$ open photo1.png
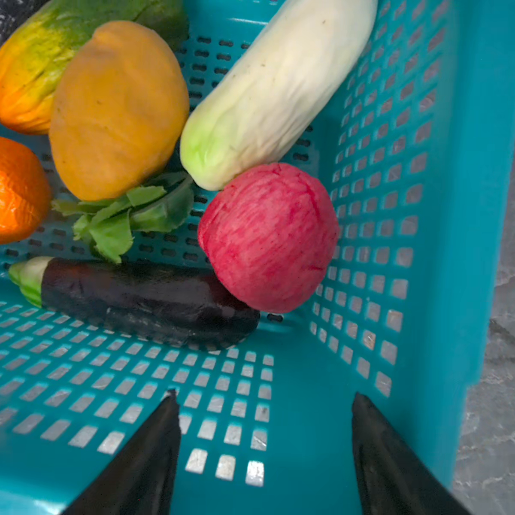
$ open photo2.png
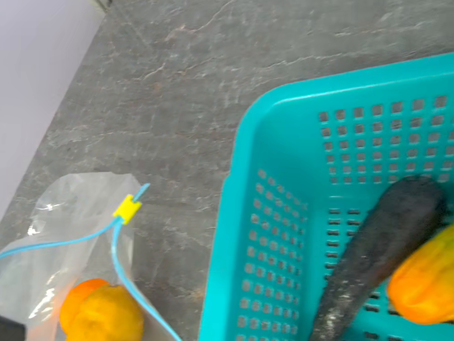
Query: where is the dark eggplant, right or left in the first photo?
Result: Left
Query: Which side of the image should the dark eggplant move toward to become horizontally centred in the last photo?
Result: Left
